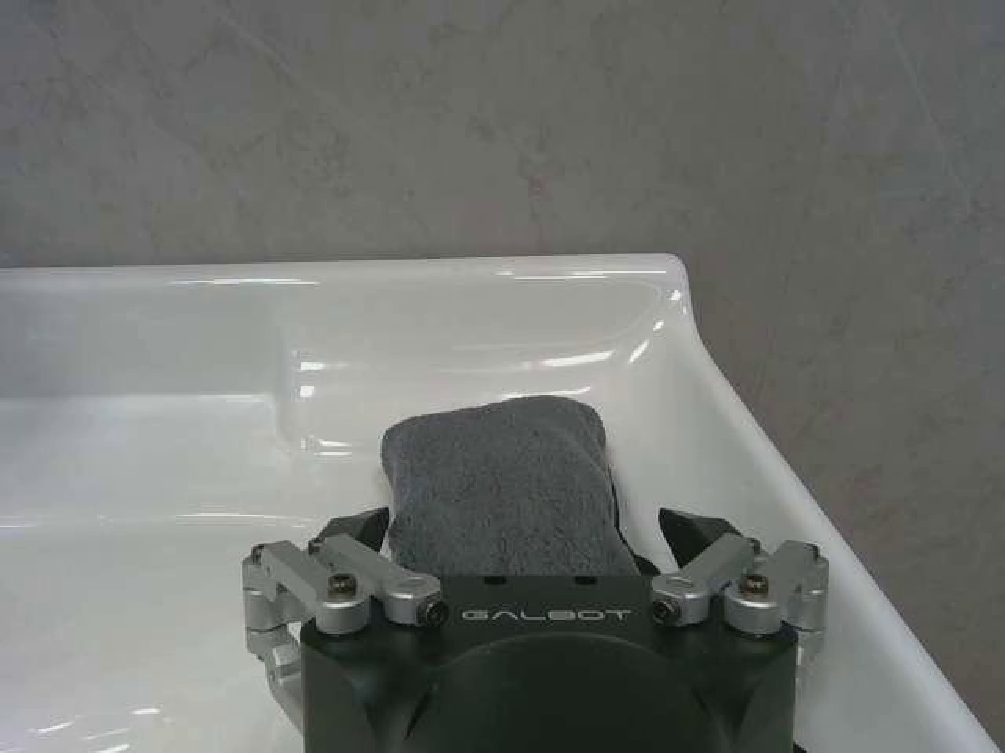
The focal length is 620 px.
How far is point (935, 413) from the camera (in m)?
0.43
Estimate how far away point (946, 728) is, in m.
0.15
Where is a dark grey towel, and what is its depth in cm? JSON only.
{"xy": [504, 493], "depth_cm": 21.3}
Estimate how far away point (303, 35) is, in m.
0.29
